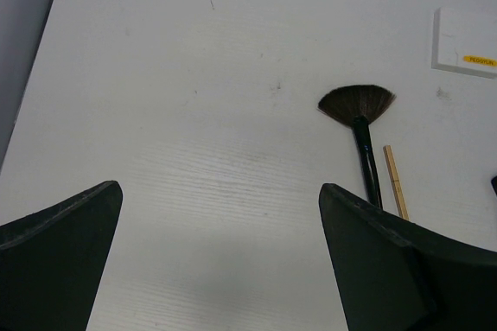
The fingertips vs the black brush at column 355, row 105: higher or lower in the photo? lower
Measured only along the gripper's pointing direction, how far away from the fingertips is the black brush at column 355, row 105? about 19.5 centimetres
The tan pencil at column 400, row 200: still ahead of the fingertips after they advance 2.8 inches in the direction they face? yes
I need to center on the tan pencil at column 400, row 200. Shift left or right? right
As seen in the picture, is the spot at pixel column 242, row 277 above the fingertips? no
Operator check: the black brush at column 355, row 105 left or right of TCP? right
